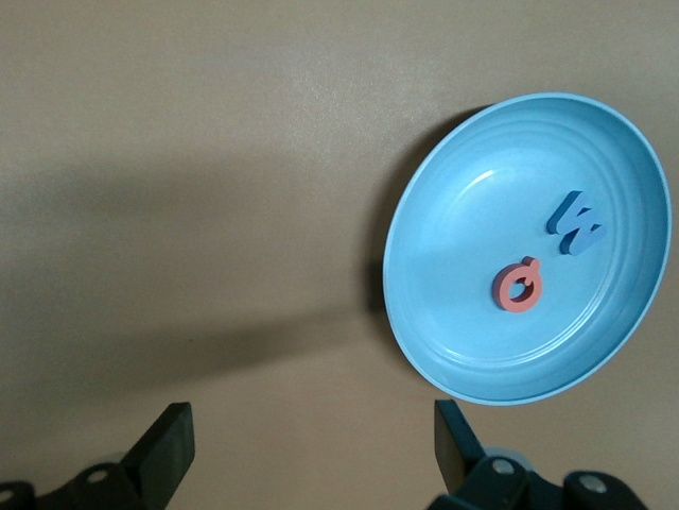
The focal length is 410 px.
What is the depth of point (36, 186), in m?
0.210
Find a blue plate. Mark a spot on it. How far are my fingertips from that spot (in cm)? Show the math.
Where the fingertips would meet: at (314, 406), depth ≈ 16.4 cm
Blue plate: at (447, 319), depth ≈ 27.4 cm
Ahead = object depth - fingertip depth = 27.4 - 16.4 = 11.0 cm
Right of the fingertips ≈ 8.1 cm
Down from the fingertips ≈ -1.8 cm
Total distance = √(ahead² + right² + down²) = √(11.0² + 8.1² + (-1.8)²) = 13.8 cm
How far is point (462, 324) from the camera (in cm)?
27.7
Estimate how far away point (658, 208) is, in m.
0.265
